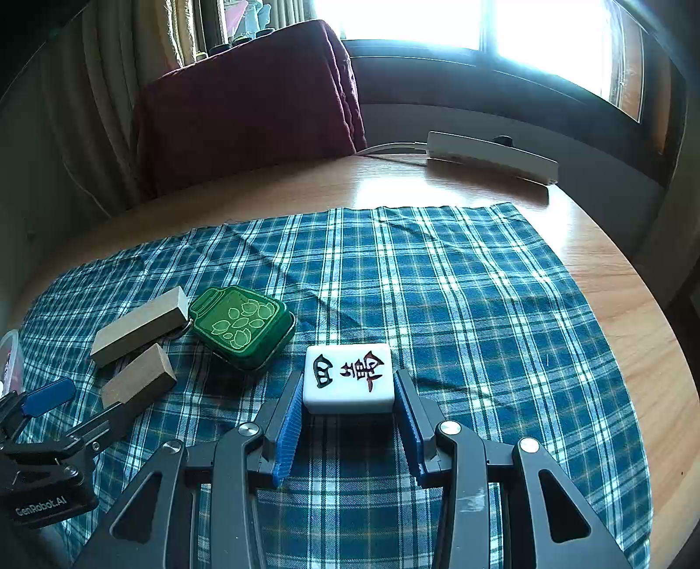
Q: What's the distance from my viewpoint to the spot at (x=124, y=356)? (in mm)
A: 142
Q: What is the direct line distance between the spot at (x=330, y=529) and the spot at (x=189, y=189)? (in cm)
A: 46.5
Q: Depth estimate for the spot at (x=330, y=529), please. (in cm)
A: 8.4
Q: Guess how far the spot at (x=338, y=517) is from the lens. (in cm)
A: 8.7
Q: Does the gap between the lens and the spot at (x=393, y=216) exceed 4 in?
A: yep
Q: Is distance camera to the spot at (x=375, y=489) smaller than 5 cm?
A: nope
